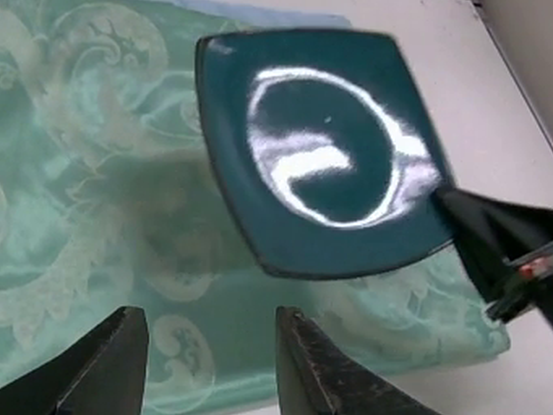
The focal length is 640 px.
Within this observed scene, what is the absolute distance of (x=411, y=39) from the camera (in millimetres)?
802

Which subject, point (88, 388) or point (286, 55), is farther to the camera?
point (286, 55)

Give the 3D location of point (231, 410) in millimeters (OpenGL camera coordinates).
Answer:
(-33, -145, -442)

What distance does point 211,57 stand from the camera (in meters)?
0.412

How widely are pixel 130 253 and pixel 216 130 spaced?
122mm

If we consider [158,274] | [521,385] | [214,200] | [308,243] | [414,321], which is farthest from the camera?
[521,385]

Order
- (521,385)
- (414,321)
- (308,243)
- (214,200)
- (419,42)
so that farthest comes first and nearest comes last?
(419,42), (521,385), (414,321), (214,200), (308,243)

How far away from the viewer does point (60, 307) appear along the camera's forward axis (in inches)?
16.08

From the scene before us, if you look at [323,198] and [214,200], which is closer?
[323,198]

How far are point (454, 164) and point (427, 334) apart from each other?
236 mm

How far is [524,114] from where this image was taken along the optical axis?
855 millimetres

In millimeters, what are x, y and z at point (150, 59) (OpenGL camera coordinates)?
(-109, 127, -547)

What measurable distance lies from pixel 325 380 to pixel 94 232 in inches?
14.93

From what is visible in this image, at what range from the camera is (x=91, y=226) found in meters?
0.449

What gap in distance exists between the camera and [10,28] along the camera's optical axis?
1.622ft

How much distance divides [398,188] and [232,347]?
0.535ft

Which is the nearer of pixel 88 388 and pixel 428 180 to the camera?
pixel 88 388

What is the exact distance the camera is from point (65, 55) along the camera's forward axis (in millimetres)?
505

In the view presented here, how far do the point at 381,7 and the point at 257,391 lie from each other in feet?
1.763

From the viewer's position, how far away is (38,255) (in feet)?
1.367

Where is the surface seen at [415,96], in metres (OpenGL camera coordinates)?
(0.102, 0.081, -0.483)

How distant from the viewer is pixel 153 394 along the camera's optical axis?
408 millimetres

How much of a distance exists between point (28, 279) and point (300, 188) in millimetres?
188
